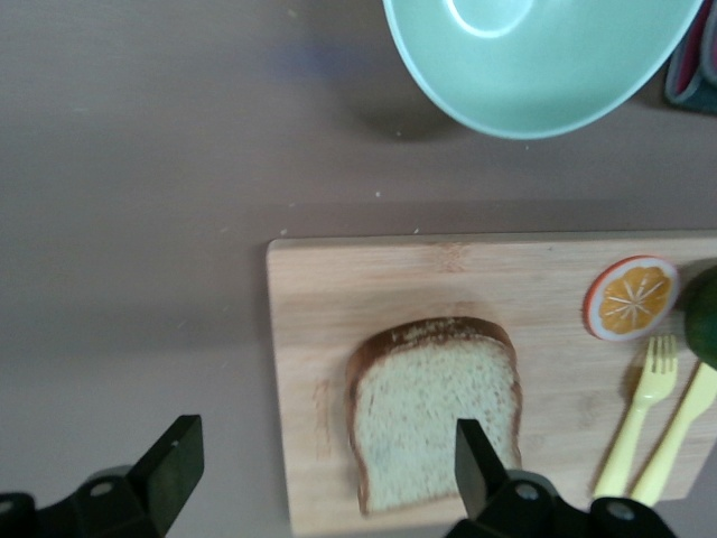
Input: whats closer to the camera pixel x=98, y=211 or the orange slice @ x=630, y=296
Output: Closer: pixel x=98, y=211
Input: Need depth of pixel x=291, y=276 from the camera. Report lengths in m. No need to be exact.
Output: 0.23m.
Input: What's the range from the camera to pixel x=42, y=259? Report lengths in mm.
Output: The camera is 228mm from pixel x=42, y=259.
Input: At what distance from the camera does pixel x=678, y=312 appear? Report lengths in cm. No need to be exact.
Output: Around 27cm.
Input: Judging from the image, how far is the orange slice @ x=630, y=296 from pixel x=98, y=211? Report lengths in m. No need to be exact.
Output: It comes to 0.30m.
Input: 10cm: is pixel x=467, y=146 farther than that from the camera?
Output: Yes.
